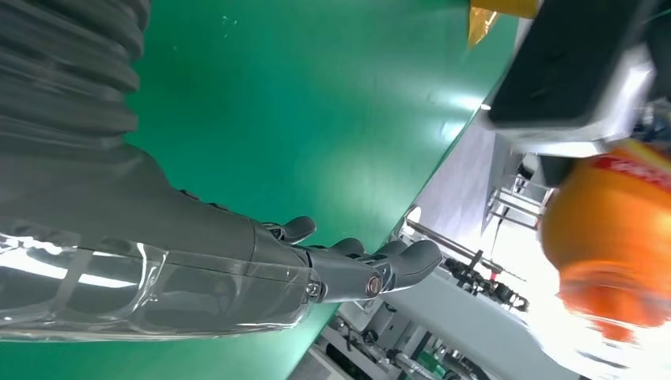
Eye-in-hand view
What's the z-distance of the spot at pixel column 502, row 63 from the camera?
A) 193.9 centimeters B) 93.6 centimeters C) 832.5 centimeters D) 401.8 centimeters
B
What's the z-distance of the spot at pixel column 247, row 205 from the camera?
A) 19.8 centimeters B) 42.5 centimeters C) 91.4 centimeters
B
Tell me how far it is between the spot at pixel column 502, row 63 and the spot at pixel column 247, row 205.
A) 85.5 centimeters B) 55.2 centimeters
A
